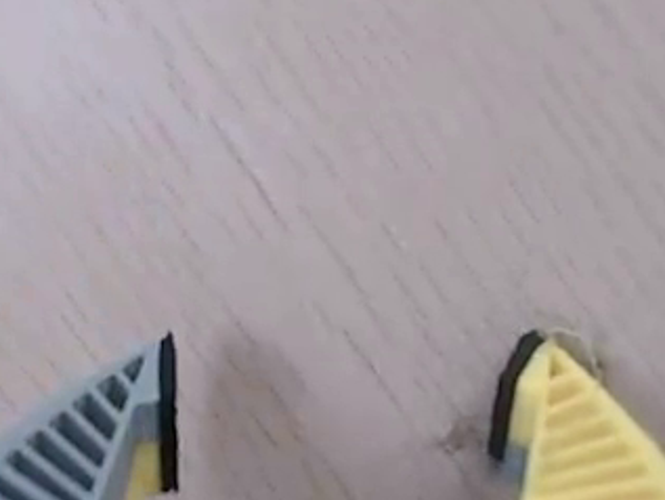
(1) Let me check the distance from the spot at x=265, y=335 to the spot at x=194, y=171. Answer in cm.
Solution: 2.4 centimetres
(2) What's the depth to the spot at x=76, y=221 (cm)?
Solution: 12.5 centimetres
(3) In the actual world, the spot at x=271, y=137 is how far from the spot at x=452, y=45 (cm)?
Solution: 2.5 centimetres
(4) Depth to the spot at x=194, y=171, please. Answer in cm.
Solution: 12.3 centimetres
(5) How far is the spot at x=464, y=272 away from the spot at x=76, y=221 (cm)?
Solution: 5.1 centimetres
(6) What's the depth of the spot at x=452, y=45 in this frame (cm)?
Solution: 11.9 centimetres
